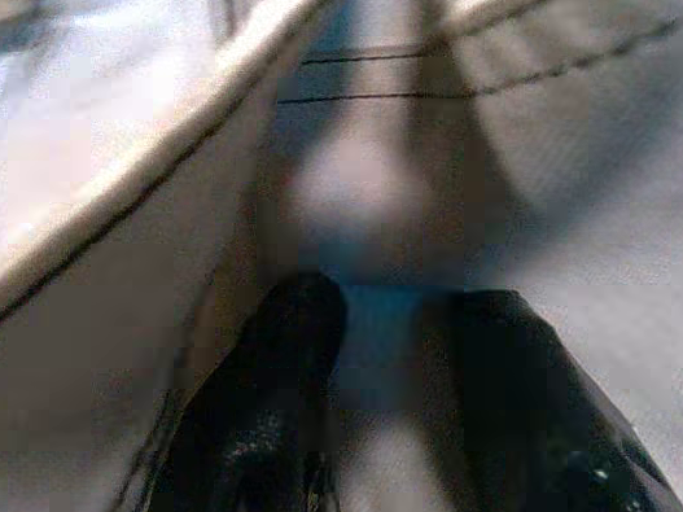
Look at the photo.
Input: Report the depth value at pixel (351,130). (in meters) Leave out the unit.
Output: 0.088
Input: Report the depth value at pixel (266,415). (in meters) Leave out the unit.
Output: 0.061
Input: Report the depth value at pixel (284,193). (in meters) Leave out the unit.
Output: 0.088
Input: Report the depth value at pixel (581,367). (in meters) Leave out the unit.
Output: 0.074
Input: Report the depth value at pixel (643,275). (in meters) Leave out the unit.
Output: 0.080
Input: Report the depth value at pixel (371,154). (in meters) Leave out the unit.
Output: 0.087
